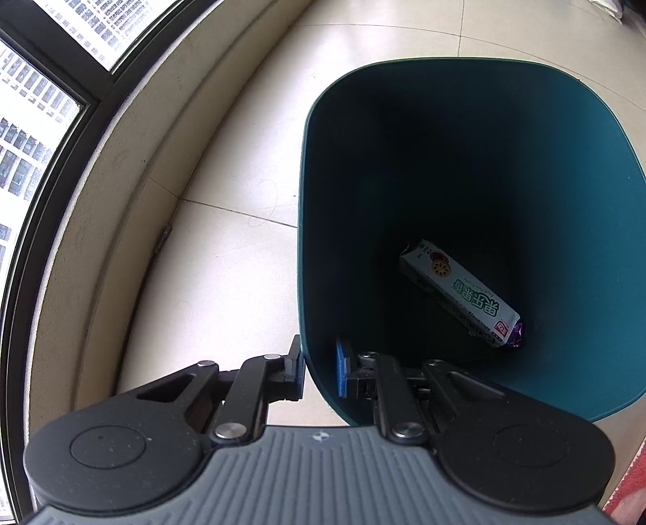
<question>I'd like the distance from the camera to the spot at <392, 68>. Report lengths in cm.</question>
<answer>about 15.4 cm</answer>
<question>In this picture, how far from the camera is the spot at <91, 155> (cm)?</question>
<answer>about 41.7 cm</answer>
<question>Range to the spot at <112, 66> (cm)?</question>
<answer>about 38.2 cm</answer>
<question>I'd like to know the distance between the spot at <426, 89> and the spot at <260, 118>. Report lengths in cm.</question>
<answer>about 51.8 cm</answer>
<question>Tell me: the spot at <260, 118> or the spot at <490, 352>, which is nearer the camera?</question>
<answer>the spot at <490, 352></answer>
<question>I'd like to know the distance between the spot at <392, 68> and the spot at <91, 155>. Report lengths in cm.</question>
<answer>about 56.9 cm</answer>
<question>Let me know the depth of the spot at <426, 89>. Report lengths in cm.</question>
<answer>about 16.6 cm</answer>
